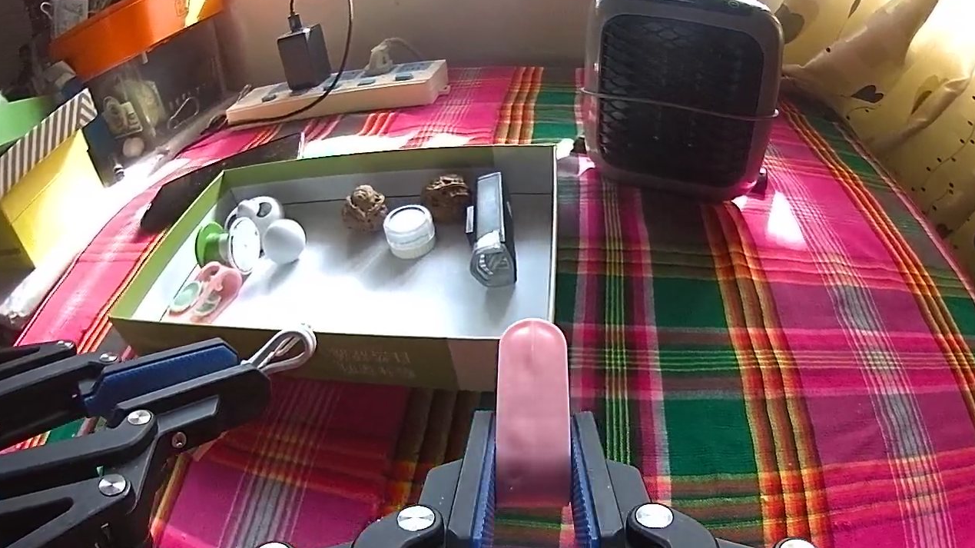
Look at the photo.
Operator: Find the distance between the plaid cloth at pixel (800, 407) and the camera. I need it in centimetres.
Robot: 17.8 cm, roughly.
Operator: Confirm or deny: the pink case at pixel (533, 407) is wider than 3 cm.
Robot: Nope
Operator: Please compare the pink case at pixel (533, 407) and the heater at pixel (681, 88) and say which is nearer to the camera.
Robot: The pink case, I think.
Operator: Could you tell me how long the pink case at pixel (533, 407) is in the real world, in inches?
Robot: Somewhere around 1.9 in.
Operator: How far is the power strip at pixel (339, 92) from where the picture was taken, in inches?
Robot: Roughly 16.2 in from the viewpoint.
